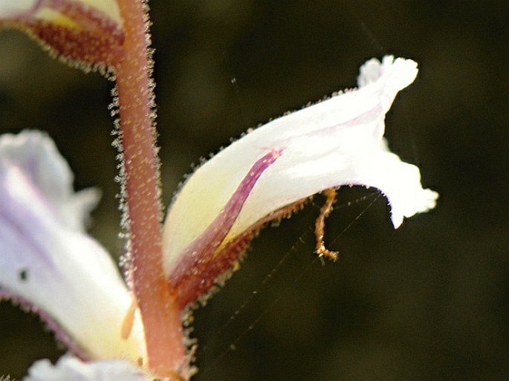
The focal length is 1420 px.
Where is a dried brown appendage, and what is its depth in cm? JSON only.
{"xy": [322, 226], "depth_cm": 8.0}
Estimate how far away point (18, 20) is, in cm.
7.3
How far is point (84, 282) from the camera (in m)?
0.087
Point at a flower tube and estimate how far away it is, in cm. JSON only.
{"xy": [290, 176], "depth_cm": 7.8}
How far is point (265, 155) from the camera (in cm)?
7.7
